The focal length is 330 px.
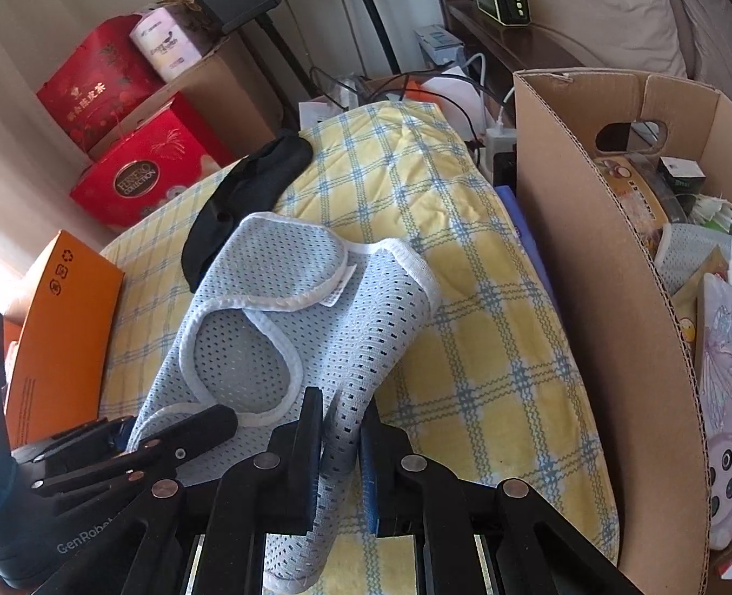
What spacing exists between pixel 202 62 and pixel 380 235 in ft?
1.79

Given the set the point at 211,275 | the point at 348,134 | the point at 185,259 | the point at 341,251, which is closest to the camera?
the point at 211,275

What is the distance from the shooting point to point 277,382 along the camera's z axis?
0.547 ft

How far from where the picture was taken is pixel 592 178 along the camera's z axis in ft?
0.39

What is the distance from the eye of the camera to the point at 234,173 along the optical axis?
27.4 cm

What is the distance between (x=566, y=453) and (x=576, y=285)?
0.10 metres

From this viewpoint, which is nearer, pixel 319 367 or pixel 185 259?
pixel 319 367

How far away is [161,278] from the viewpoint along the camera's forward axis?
27.2 cm

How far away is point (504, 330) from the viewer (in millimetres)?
156

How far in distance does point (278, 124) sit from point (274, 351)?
680 mm

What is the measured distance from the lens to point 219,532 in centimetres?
4.9

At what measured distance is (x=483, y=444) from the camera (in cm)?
13.4

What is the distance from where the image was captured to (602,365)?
140 millimetres

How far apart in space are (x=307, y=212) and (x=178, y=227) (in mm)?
163

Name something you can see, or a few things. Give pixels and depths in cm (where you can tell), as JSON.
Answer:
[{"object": "orange box", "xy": [58, 320], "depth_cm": 19.8}, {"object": "mesh garment", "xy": [259, 288]}, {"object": "tall cardboard box", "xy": [588, 276], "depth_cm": 14.8}]

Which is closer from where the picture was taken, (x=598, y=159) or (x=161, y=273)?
(x=598, y=159)

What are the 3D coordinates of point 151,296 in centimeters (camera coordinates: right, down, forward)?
(-20.1, -0.3, 26.7)

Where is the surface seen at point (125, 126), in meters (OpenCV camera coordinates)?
(-0.473, -0.356, 0.474)
